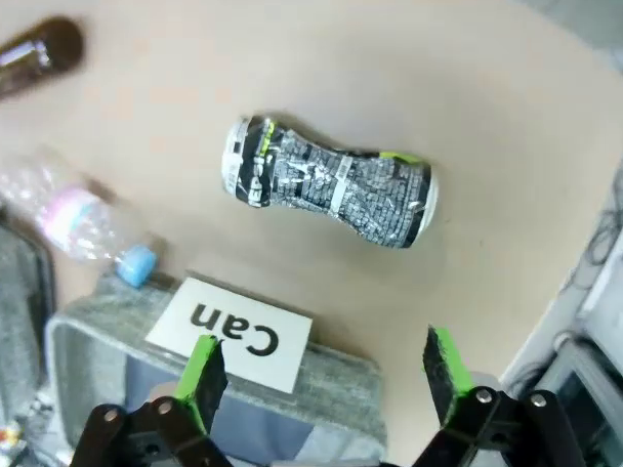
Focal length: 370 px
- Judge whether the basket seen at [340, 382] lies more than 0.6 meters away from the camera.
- No
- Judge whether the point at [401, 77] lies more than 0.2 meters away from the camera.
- Yes
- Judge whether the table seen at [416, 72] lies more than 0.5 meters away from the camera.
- No
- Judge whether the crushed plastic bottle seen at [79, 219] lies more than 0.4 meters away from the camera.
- No
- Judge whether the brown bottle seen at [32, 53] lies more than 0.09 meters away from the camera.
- Yes
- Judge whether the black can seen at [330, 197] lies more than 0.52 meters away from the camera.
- No
